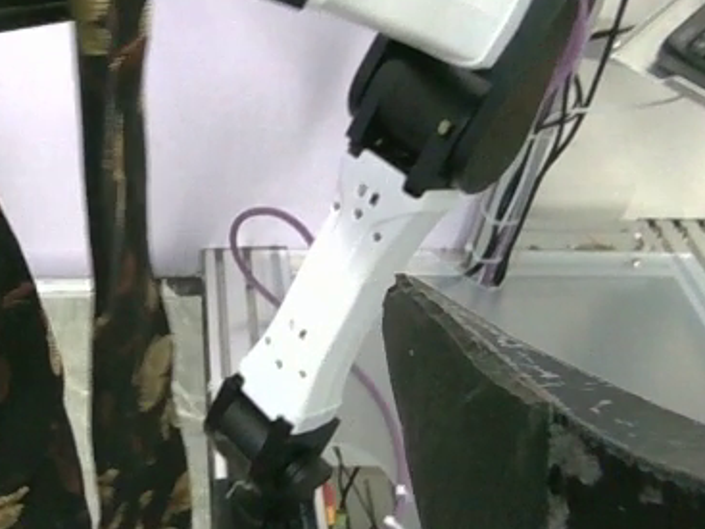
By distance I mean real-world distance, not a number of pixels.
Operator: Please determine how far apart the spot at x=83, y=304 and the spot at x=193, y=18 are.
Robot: 12.3 inches
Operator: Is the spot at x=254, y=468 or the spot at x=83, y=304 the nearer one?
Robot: The spot at x=254, y=468
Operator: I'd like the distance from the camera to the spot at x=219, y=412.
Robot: 23.7 inches
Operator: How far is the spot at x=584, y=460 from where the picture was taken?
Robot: 3.2 inches
